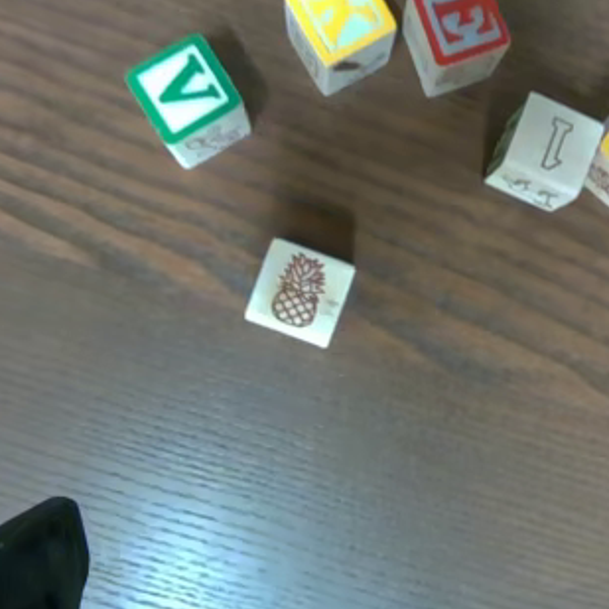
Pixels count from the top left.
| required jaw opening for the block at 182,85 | 0.03 metres. |
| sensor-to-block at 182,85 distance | 0.22 metres. |
